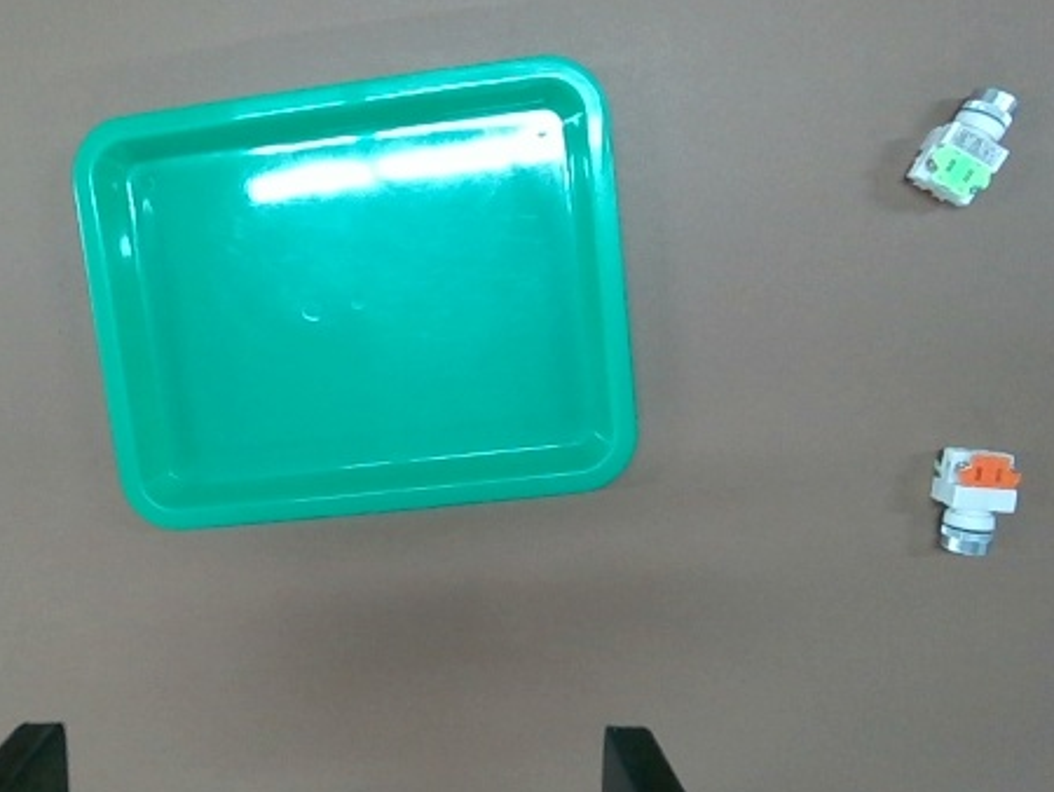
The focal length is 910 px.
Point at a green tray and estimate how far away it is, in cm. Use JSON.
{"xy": [352, 289], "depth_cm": 58.7}
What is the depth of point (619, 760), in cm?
13.9
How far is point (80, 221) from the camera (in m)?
0.57
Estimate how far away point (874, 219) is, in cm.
55.6
